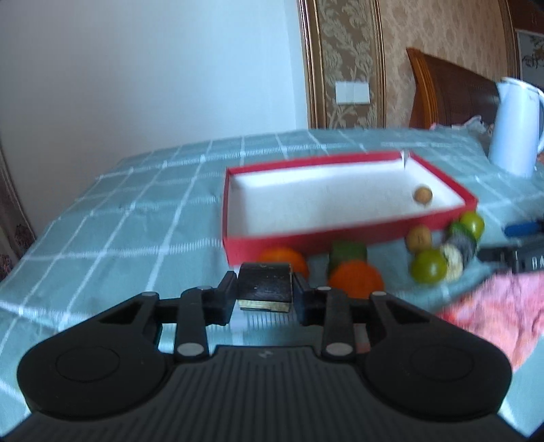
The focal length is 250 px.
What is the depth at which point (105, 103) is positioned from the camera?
26.94 inches

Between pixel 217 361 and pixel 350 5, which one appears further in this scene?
pixel 350 5

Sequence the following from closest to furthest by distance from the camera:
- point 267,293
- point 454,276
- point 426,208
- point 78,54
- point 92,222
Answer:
point 267,293, point 454,276, point 426,208, point 92,222, point 78,54

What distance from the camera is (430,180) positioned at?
333 millimetres

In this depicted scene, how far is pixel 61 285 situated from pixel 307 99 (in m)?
0.880

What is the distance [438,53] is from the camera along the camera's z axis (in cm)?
96.8

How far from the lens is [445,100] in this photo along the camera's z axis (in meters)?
0.978

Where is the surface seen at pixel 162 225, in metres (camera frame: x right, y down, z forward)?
(-0.133, 0.015, 0.312)

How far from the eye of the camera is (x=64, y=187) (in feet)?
2.430

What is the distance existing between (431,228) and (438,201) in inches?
3.62

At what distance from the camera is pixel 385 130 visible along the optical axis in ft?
2.174

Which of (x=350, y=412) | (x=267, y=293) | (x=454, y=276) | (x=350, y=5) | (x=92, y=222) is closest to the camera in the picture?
(x=350, y=412)

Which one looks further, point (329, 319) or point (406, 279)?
point (406, 279)

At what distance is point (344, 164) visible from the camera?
0.387m

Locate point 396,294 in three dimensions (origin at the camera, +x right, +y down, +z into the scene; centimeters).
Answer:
(10.8, 6.6, 18.0)

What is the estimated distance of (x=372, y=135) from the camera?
61.6 cm

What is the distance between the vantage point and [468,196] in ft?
0.824

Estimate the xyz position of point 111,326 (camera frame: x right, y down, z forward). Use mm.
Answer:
(-47, 35, 62)

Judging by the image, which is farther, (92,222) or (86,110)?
(86,110)

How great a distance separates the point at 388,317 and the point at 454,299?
15.3 cm

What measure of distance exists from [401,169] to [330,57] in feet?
2.075

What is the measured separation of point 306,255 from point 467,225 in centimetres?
18.7

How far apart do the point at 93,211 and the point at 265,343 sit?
0.377m
